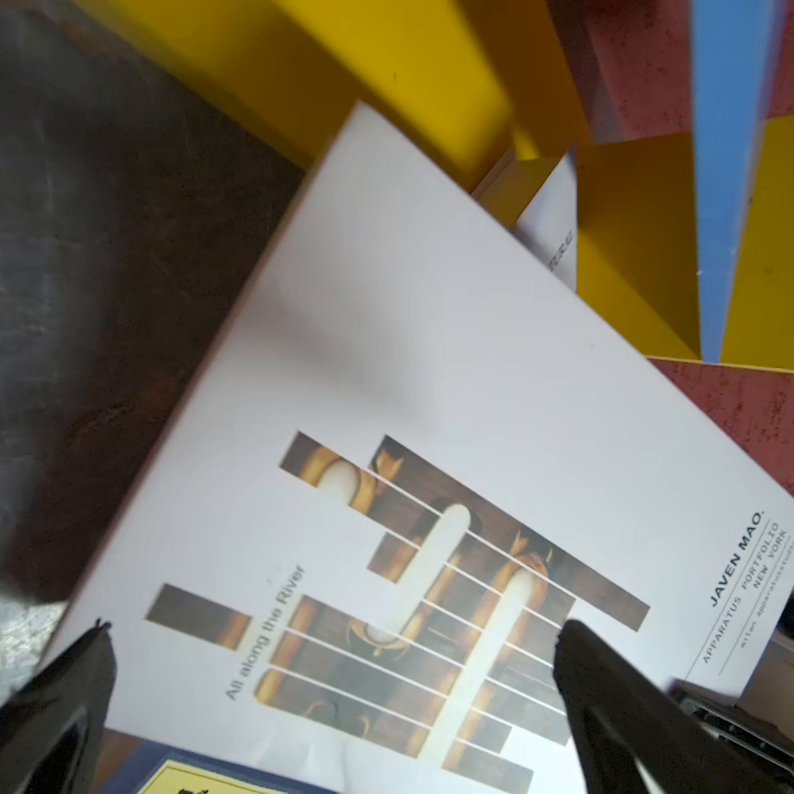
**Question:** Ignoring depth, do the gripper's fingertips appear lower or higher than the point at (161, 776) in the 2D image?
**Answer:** higher

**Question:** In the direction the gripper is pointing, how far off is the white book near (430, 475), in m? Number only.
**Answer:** 0.051

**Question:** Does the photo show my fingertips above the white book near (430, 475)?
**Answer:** no

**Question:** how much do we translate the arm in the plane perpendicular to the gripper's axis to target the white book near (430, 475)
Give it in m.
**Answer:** right 0.029, up 0.004

